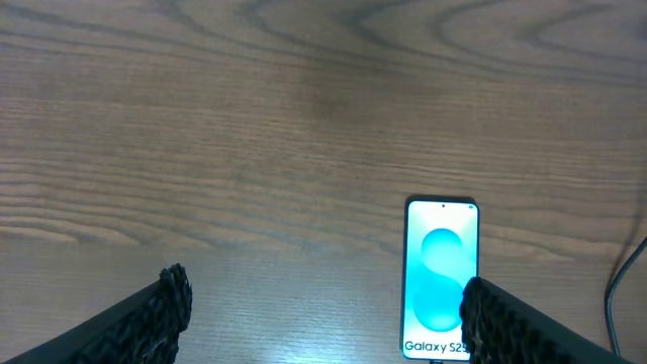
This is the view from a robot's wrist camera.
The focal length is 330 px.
Is the phone at <442, 278> right of the gripper or left of it?
right
What is the forward (approach-axis) distance from the jaw tips to the phone at <442, 278>? Round it.
18 centimetres
